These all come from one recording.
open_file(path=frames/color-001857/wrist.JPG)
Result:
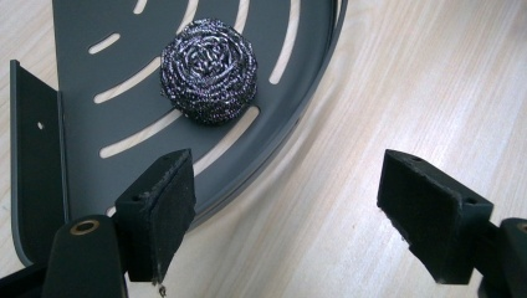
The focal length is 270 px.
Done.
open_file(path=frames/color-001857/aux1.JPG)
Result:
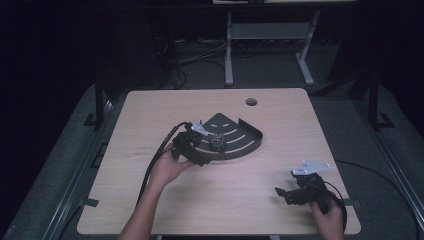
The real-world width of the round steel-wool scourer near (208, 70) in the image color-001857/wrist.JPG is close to 5.6 centimetres.
